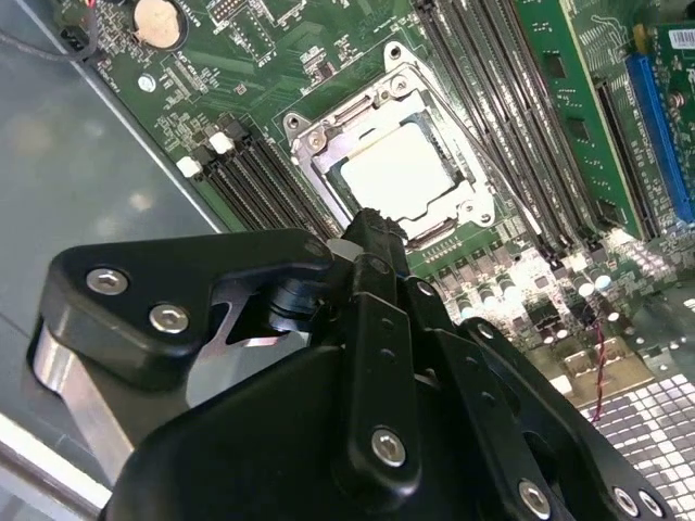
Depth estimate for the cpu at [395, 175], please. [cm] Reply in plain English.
The depth of the cpu at [395, 175] is 20.8cm.
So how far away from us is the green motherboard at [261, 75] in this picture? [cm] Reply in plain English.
Along the camera's viewing axis, the green motherboard at [261, 75] is 19.6cm out.
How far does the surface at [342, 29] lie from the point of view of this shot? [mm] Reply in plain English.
The depth of the surface at [342, 29] is 186mm.
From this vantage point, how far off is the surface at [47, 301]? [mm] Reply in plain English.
Looking through the camera, the surface at [47, 301] is about 68mm away.
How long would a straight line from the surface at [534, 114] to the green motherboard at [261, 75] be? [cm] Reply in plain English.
As the crow flies, the surface at [534, 114] to the green motherboard at [261, 75] is 12.6cm.
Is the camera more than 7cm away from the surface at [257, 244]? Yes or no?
Yes.
